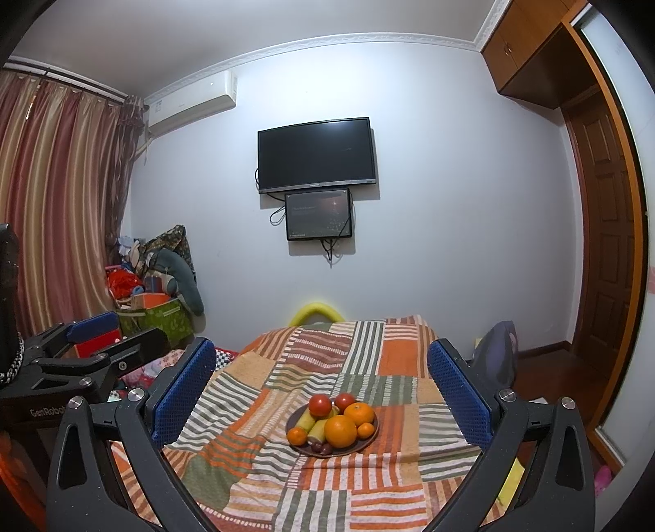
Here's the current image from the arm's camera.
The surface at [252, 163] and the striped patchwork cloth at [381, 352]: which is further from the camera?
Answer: The surface at [252, 163]
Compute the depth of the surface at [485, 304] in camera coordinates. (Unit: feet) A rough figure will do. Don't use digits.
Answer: Five feet
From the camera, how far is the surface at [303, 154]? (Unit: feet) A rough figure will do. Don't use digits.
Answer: Five feet
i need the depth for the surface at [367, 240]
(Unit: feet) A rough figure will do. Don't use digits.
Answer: Five feet
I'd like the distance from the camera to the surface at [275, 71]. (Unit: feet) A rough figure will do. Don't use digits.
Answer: Five feet
